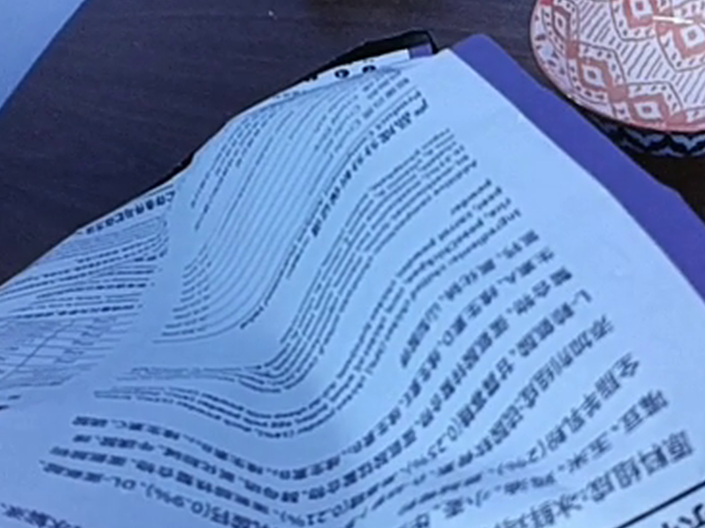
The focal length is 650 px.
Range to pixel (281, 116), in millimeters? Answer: Approx. 174 mm.
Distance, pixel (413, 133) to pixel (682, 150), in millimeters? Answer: Approx. 151 mm.
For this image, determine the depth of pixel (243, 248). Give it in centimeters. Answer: Approx. 17.1 cm.
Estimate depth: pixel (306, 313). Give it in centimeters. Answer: Approx. 13.2 cm.
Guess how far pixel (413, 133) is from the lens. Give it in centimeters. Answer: Approx. 12.4 cm.
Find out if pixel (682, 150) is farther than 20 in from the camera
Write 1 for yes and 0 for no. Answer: 0
